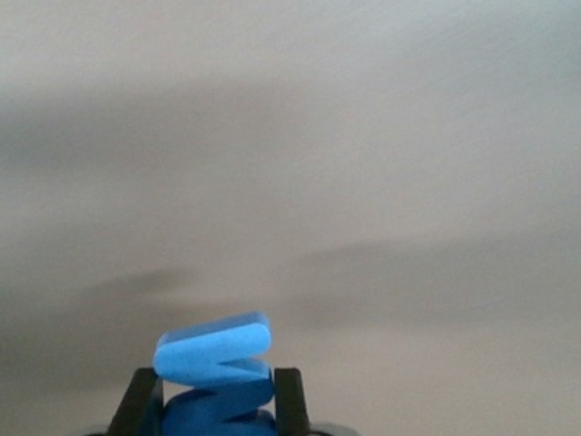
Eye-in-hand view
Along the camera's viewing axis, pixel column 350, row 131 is 20.9 centimetres out.
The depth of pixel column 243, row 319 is 14.7 centimetres.
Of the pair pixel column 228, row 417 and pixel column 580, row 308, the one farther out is pixel column 580, row 308.
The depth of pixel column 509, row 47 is 20.5 centimetres.
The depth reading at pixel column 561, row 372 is 24.2 centimetres.
